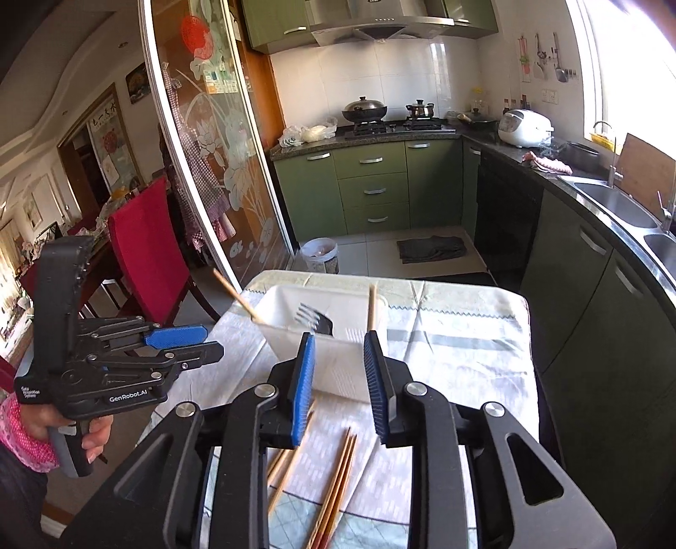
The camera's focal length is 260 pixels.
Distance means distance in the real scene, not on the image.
Point <316, 402> and point <342, 170> sit about 1.54 metres from each other.
Point <156, 229> and point <431, 119> sit about 1.87 metres from each other.
Point <403, 215> and point <391, 240> sit about 0.23 metres from each other.
Looking through the camera, point <403, 215> is about 1.79 metres away.
Point <342, 170> has a depth from the camera of 1.60 metres.
Between point <224, 179> and point <391, 240>, the one that comes first in depth is point <224, 179>.
The distance between the lens and point <156, 229> is 0.96 metres.
